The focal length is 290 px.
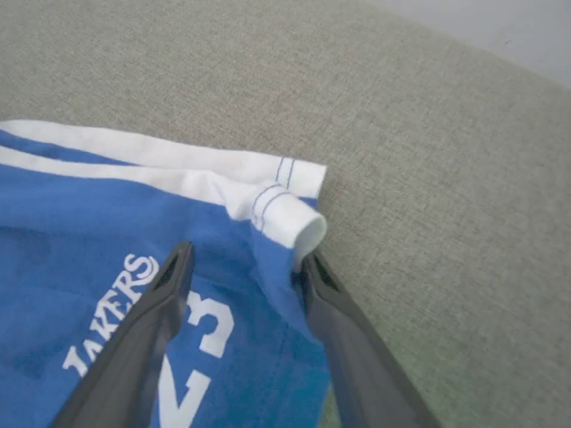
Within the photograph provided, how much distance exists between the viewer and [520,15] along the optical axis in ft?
0.90

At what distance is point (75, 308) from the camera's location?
0.10 m

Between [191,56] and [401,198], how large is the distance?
0.14 meters

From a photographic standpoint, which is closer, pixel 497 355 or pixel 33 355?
pixel 33 355

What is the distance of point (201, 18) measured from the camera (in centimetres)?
18.6

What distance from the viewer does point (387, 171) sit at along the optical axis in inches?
5.76

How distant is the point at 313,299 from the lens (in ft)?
0.28

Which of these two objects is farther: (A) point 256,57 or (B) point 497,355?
(A) point 256,57

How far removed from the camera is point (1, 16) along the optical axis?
0.590ft

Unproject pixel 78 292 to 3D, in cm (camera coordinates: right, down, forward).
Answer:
(-8.2, 3.1, 10.6)

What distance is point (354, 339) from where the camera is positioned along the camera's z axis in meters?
0.07

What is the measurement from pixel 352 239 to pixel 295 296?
44mm

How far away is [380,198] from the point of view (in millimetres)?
140

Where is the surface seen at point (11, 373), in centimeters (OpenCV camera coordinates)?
(-9.9, 5.9, 9.2)

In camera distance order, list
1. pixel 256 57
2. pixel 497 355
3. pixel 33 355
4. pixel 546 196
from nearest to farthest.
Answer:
pixel 33 355
pixel 497 355
pixel 546 196
pixel 256 57

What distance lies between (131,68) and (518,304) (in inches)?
8.80
